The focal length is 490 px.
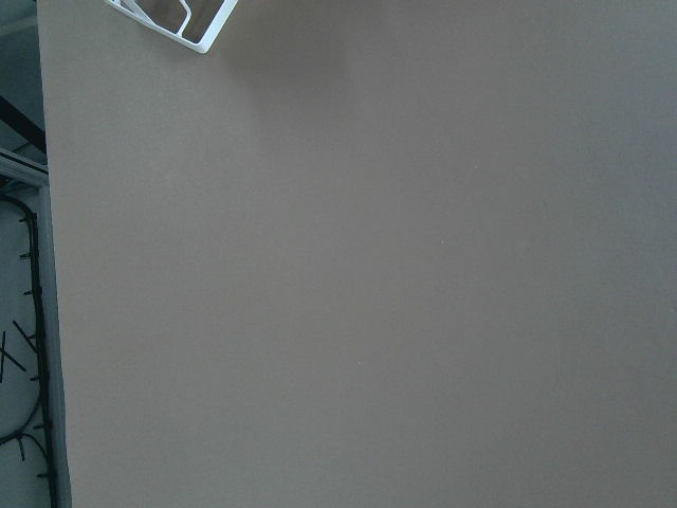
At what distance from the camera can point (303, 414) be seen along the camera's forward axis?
390 millimetres

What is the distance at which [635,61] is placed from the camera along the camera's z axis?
378mm

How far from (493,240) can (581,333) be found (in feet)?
0.302

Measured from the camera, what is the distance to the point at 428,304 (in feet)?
1.257

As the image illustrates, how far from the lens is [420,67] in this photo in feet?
1.349

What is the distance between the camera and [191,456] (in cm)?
40.3

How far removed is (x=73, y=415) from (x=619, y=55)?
1.773 feet

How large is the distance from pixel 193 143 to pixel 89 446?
0.278 m

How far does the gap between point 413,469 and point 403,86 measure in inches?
12.00

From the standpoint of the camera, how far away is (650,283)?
0.355m

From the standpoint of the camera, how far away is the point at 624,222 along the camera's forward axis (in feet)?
1.194

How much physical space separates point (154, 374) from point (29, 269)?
1.006m

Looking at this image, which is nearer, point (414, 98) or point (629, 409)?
point (629, 409)

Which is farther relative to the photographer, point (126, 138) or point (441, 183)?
point (126, 138)

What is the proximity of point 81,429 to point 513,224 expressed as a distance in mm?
400

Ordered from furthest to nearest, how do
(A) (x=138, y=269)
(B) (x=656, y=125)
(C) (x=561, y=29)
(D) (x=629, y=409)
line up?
(A) (x=138, y=269)
(C) (x=561, y=29)
(B) (x=656, y=125)
(D) (x=629, y=409)

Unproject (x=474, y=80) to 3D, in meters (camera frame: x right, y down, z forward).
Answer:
(0.110, -0.143, 0.401)

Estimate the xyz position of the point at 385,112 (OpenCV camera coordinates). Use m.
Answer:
(0.039, -0.121, 0.411)

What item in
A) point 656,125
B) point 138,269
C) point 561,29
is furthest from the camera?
point 138,269

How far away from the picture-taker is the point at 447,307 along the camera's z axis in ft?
1.247

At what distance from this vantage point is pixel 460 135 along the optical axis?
0.397 m

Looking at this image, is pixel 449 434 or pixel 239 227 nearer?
pixel 449 434

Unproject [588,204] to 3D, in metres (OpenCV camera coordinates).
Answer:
(0.188, -0.039, 0.371)
